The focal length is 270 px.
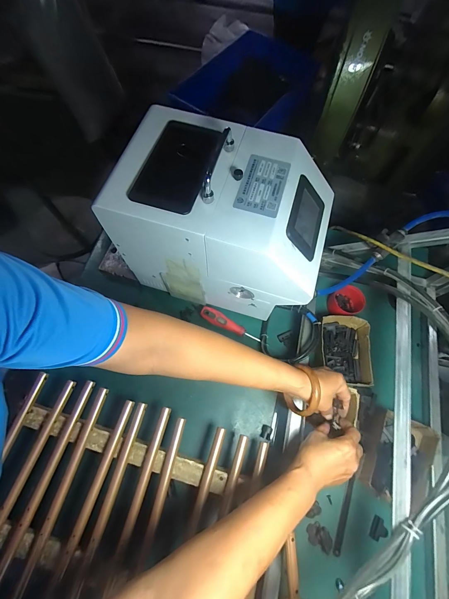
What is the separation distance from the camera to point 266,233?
1.170ft

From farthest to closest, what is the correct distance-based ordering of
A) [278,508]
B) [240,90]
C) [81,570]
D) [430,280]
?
[240,90]
[430,280]
[81,570]
[278,508]

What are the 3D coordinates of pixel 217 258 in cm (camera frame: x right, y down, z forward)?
(-1.0, -6.1, 40.0)

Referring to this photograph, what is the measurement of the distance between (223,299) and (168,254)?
166 mm

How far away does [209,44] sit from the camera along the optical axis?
2.08 metres

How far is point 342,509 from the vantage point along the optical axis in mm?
485

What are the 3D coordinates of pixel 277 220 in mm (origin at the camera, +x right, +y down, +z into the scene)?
(72, -108, 370)

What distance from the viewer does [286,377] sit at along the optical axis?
40.2 centimetres

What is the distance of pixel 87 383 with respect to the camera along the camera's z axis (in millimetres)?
501

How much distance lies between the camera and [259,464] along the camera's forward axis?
1.500 feet

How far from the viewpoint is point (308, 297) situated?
1.420ft

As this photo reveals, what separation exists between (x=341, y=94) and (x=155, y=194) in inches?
18.81

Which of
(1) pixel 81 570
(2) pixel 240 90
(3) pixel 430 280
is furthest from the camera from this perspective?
(2) pixel 240 90

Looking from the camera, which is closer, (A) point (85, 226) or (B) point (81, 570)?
(B) point (81, 570)

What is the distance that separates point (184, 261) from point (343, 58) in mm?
501

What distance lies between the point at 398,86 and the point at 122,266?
0.82 m

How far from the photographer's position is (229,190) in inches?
15.08

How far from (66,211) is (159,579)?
1881mm

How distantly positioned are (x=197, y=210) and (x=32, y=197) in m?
1.78

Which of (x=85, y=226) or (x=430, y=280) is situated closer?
(x=430, y=280)

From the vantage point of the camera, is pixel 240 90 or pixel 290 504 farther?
pixel 240 90

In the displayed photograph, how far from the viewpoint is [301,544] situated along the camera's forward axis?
46.6cm

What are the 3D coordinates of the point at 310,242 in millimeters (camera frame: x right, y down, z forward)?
(134, -89, 422)
